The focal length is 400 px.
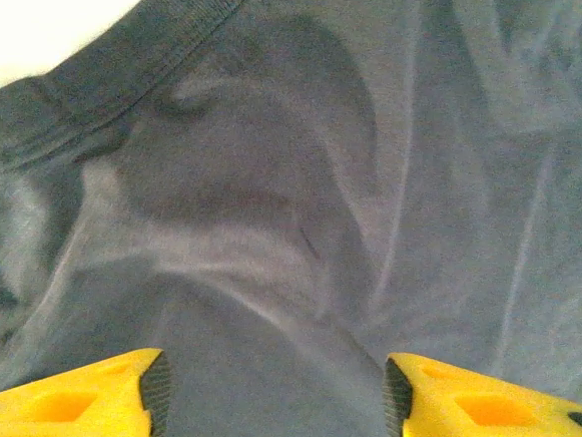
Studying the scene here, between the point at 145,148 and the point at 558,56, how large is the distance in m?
0.28

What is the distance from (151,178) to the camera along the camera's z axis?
0.16m

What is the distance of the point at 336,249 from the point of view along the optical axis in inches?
8.67

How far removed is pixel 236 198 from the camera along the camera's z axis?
183 millimetres

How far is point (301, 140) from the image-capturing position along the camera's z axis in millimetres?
192

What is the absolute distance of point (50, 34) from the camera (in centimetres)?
13.1

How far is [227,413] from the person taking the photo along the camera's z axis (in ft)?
0.69

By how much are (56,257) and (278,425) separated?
0.532ft

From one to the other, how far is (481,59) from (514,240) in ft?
0.47

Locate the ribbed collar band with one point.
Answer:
(109, 78)

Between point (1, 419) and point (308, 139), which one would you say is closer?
point (1, 419)

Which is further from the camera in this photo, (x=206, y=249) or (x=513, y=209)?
(x=513, y=209)

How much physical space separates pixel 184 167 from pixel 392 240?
5.27 inches

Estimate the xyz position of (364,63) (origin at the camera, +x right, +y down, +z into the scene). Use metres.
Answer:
(0.036, -0.077, 0.199)

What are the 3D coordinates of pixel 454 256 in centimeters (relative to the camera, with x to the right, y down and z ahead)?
(11.2, 2.6, 27.5)

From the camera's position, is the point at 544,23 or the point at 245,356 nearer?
the point at 245,356

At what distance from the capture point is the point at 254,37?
16.8cm

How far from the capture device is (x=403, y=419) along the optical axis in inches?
3.35
